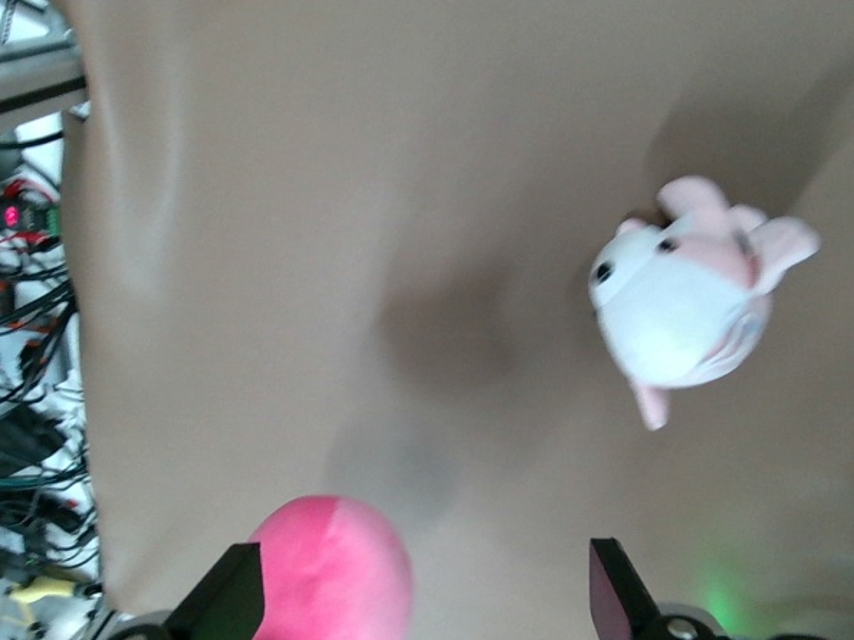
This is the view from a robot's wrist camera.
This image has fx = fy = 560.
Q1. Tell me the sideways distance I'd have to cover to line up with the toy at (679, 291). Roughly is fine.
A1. 14 cm to the right.

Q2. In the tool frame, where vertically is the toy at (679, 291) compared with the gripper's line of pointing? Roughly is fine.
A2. Looks like 7 cm up.

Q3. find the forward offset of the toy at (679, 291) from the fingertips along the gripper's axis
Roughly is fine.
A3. Estimated 17 cm.

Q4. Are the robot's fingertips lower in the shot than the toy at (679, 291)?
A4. Yes.

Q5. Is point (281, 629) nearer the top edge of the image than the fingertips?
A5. No.

